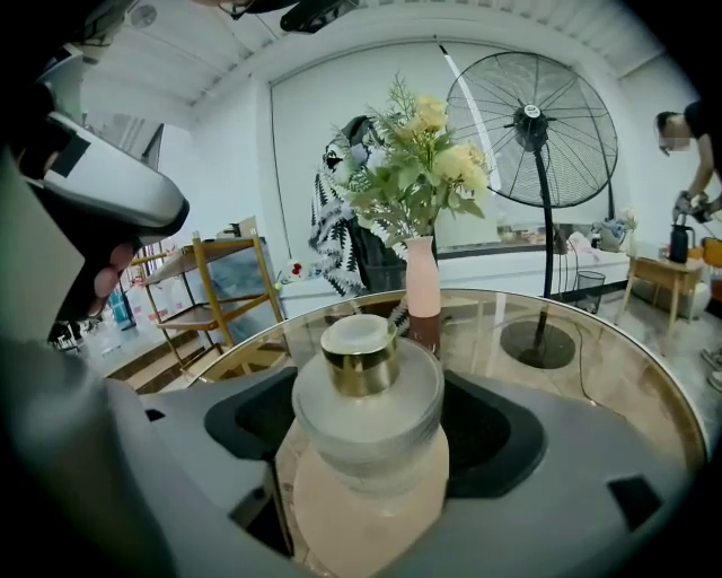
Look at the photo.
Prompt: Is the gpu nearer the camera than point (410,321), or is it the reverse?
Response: No gpu in view.

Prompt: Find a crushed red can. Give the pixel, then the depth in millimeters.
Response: Crushed red can not visible.

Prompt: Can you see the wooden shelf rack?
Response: Yep.

